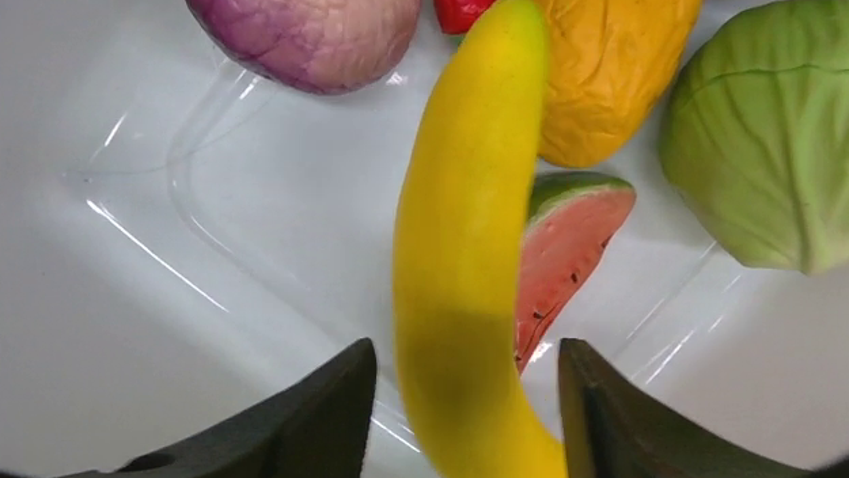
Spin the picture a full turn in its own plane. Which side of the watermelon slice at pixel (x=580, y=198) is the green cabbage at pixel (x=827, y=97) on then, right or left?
right
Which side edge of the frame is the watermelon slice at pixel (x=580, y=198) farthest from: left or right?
left
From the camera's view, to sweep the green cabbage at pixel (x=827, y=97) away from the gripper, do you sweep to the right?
yes
